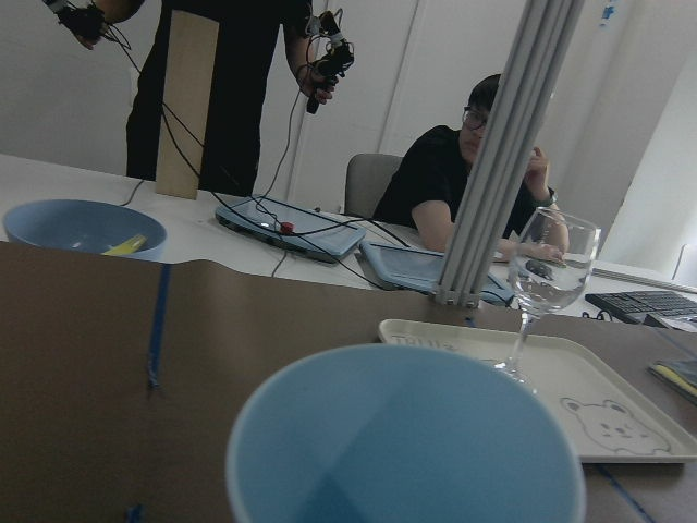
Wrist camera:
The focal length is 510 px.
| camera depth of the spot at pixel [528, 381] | 584 mm |
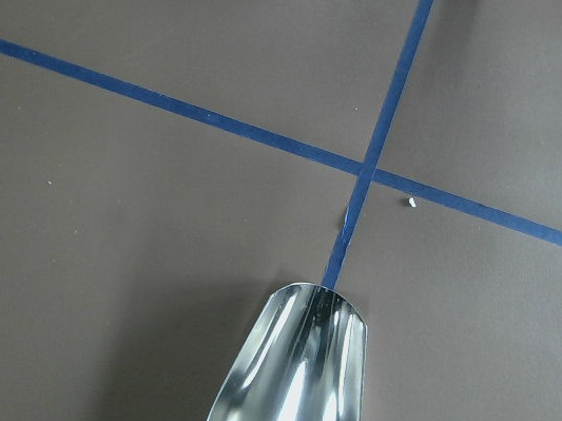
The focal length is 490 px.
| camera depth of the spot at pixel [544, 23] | 351 mm |
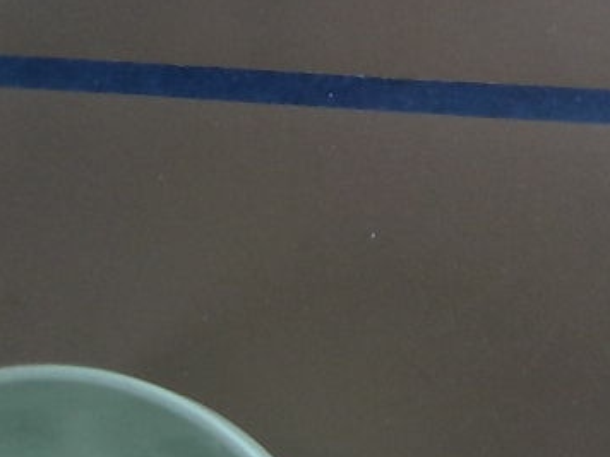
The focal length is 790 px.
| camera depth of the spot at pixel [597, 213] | 204 mm |
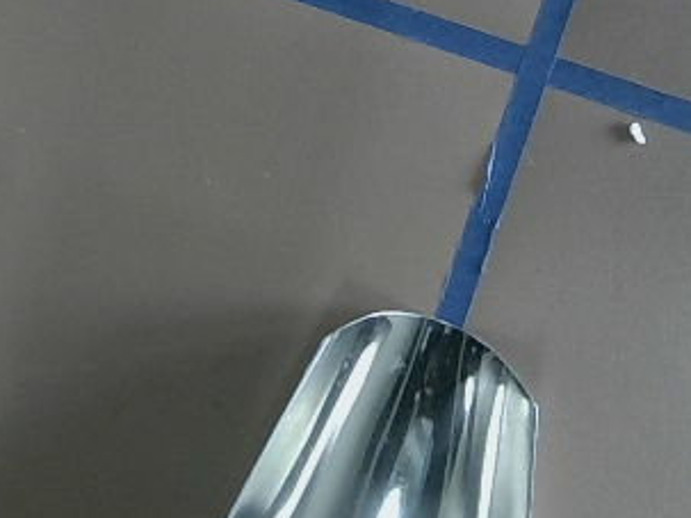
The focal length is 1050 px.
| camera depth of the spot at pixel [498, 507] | 332 mm |
